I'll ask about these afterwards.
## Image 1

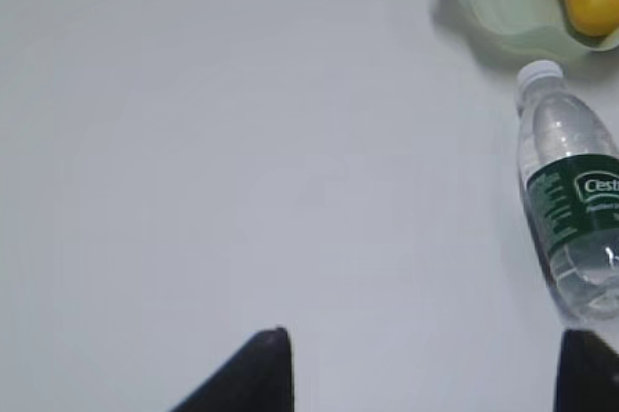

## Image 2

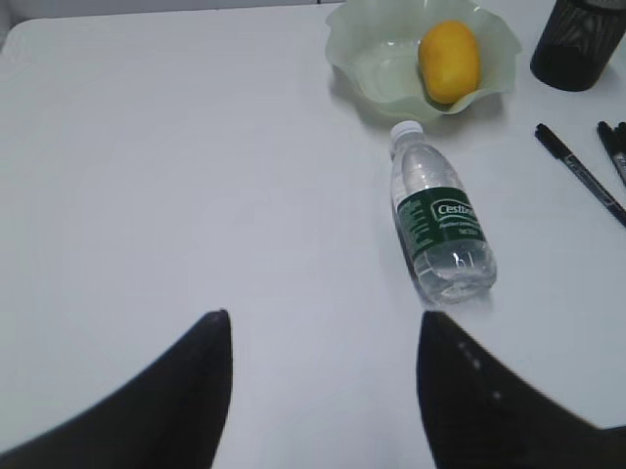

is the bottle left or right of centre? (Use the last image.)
right
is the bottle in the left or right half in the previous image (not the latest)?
right
